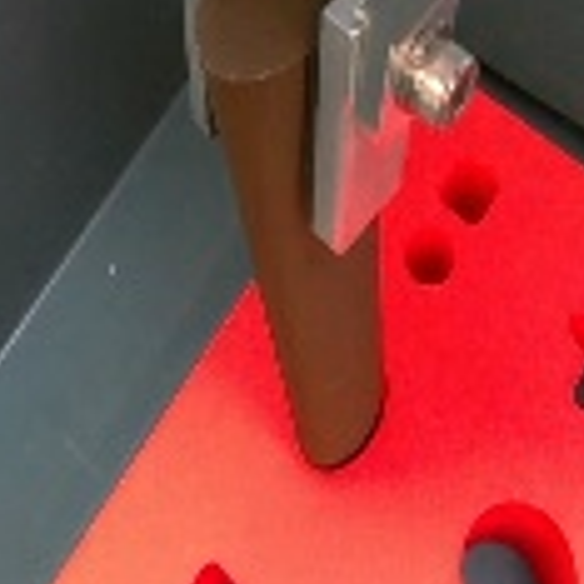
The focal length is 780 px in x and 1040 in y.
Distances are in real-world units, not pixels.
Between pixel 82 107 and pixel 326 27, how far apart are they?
0.782 ft

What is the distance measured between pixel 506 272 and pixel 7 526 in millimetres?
210

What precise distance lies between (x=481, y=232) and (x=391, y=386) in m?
0.06

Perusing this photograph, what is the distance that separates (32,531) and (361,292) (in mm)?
194

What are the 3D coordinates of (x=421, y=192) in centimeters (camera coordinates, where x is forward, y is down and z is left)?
(29.2, -2.8, -4.8)

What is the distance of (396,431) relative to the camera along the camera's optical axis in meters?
0.26

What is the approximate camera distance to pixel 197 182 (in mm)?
358

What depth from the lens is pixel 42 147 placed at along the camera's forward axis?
0.33 m

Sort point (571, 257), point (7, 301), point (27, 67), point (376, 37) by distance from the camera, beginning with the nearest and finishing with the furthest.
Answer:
point (376, 37)
point (571, 257)
point (27, 67)
point (7, 301)

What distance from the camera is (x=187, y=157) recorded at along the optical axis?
36.3 cm

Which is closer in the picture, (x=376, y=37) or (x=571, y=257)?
(x=376, y=37)

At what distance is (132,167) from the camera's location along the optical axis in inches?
14.32

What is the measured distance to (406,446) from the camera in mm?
261

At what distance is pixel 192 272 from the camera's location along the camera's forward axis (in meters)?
0.34

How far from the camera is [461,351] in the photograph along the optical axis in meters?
0.27

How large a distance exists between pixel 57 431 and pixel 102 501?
3.2 centimetres

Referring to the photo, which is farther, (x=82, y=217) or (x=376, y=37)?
(x=82, y=217)

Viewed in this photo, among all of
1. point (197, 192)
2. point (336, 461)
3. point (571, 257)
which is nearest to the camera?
point (336, 461)

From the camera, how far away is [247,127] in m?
0.13

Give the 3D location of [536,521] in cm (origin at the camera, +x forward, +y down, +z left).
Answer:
(25.9, 5.7, -8.0)

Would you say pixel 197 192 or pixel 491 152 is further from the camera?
pixel 197 192

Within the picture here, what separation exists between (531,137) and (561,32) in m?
0.06

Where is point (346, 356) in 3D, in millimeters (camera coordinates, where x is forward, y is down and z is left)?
(195, 12, -13)
